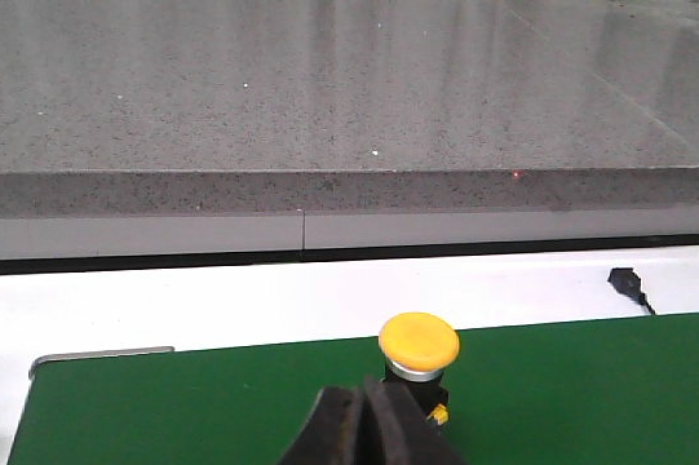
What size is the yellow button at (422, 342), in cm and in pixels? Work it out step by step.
Real span ≈ 4.0 cm
Endpoints: (379, 342), (459, 342)
Apparent span = 459 − 379 = 80 px
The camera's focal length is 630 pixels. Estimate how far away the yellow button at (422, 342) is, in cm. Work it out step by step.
Depth = focal length × real span ÷ apparent span = 630 × 4.0 ÷ 80 = 31.5 cm
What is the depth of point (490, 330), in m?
0.428
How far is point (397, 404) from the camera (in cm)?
10.1
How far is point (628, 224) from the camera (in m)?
0.634
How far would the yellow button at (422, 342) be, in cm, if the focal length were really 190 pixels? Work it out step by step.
Depth = focal length × real span ÷ apparent span = 190 × 4.0 ÷ 80 = 9.5 cm
